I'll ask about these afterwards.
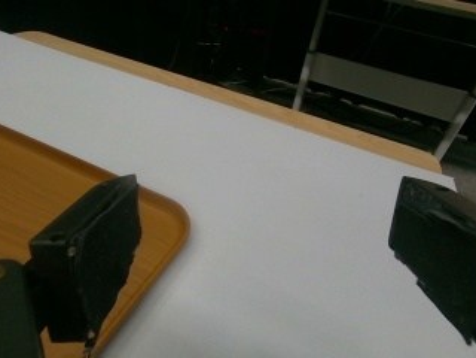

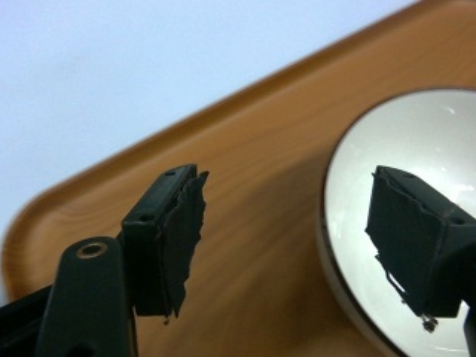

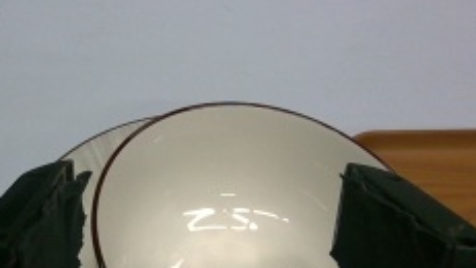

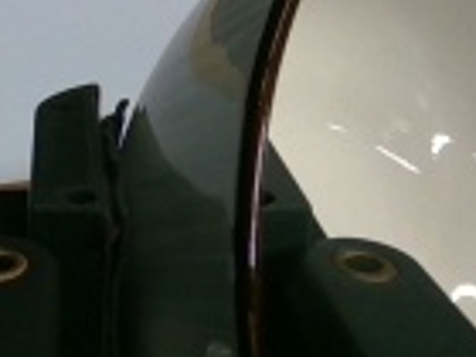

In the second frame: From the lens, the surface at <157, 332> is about 15.9 centimeters away.
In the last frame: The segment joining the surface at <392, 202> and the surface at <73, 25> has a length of 22.5 centimeters.
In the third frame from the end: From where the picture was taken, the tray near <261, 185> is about 19.2 centimeters away.
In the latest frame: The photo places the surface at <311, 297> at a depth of 7.4 centimeters.
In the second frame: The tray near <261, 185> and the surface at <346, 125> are 7.0 centimeters apart.
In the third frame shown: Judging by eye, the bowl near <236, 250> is 19.7 centimeters from the camera.
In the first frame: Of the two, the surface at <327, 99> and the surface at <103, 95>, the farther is the surface at <327, 99>.
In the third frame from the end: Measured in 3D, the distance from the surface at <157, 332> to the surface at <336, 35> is 24.0 centimeters.
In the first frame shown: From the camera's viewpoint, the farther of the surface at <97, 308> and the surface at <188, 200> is the surface at <188, 200>.
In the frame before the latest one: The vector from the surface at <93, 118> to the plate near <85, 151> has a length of 6.4 centimeters.
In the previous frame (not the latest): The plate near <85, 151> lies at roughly 20.5 centimeters from the camera.
